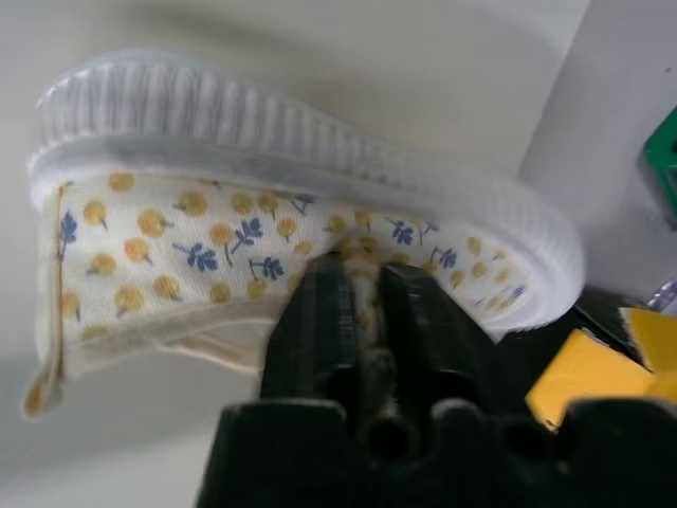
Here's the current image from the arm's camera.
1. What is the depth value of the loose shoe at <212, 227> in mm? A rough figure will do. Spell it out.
Ninety-seven millimetres
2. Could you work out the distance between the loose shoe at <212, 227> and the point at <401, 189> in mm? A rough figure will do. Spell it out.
Forty-eight millimetres
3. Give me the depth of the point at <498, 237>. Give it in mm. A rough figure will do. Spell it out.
One hundred twenty-five millimetres
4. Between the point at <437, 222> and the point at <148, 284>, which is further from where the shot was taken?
The point at <437, 222>
